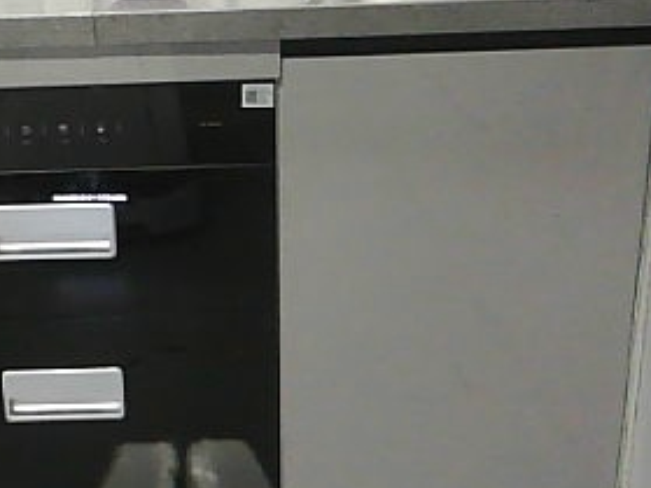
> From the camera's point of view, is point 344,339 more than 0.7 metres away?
Yes
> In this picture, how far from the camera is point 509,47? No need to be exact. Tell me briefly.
About 1.4 metres from the camera.
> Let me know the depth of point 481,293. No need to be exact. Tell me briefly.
Around 1.6 metres.
